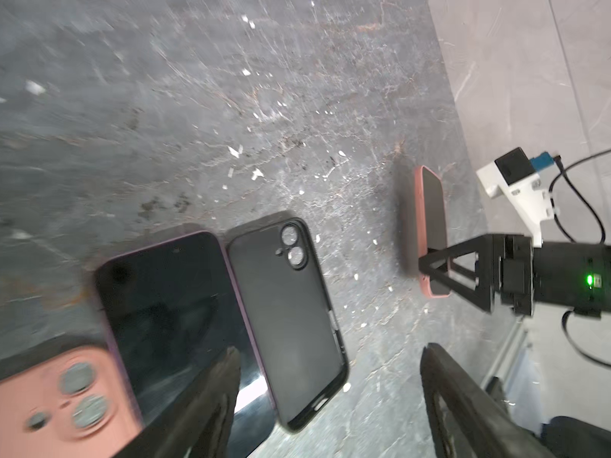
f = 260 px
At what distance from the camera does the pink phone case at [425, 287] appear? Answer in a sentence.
From the viewpoint of this photo, the pink phone case at [425, 287] is 29.7cm away.

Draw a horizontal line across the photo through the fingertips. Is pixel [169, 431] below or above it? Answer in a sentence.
In the photo, pixel [169, 431] is below the fingertips.

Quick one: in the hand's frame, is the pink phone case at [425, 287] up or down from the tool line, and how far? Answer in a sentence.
The up/down offset of the pink phone case at [425, 287] from the tool axis, in the tool frame, is 11.2cm down.

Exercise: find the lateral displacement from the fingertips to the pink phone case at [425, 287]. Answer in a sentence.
The left-right offset of the pink phone case at [425, 287] with respect to the end effector is 10.9cm right.

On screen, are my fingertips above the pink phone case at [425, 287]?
No.

